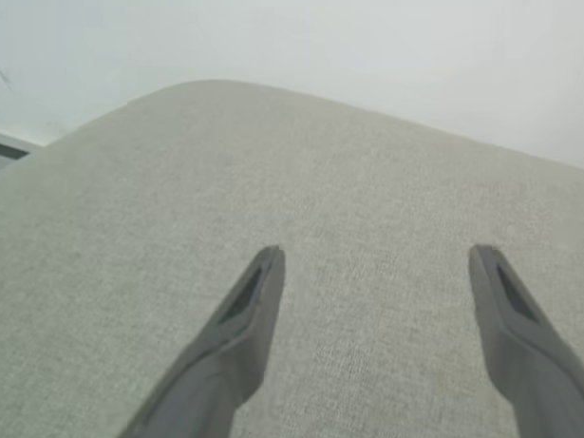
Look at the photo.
measured depth of the spot at (549, 411) - 6.3 centimetres.
depth of the spot at (31, 244) - 28.5 centimetres.
depth to the spot at (28, 309) - 24.6 centimetres.
estimated depth of the spot at (220, 124) - 41.7 centimetres.
distance from camera to the spot at (384, 182) - 34.4 centimetres.
3D distance between the spot at (31, 244) and the spot at (549, 411) - 28.9 centimetres.
the spot at (314, 89) → the spot at (28, 309) length - 49.6 centimetres.
distance between the spot at (220, 124) and the spot at (256, 68) - 28.8 centimetres.
